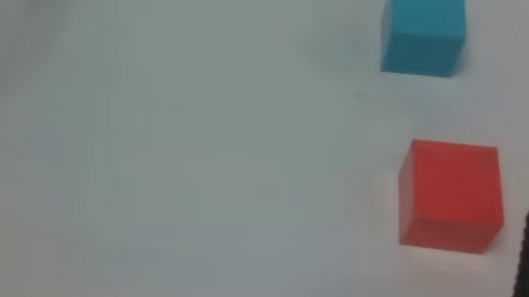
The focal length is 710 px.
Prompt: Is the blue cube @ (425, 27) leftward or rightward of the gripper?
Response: Right

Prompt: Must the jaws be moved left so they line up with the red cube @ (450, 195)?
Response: No

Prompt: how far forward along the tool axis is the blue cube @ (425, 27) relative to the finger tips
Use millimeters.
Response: 271 mm

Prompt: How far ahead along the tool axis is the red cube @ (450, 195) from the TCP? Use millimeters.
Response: 186 mm

